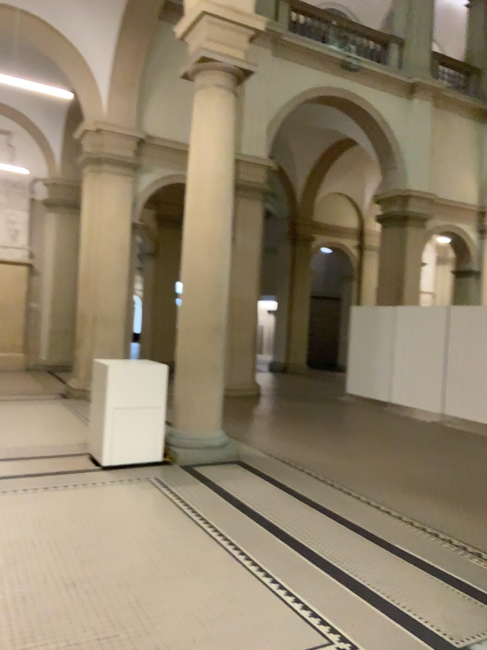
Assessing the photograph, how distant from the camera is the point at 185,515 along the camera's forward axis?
402 centimetres

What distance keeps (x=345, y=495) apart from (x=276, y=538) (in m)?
1.15

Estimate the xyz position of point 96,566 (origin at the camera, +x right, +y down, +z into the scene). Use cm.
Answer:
(-86, 142, 317)

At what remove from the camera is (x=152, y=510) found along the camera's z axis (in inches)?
161

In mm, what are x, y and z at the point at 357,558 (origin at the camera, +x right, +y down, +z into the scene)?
(718, 1494, 3455)

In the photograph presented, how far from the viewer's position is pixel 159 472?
4.99 meters

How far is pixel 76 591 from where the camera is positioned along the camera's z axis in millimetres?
2883

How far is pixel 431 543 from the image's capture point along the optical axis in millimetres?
3762

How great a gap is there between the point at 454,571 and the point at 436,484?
1685 mm

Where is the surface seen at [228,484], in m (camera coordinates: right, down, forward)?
(-0.14, 1.41, 4.75)

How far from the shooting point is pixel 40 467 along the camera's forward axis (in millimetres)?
4824

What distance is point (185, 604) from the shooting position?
9.26 ft

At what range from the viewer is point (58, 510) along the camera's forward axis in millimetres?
3996

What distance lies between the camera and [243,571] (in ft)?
10.5
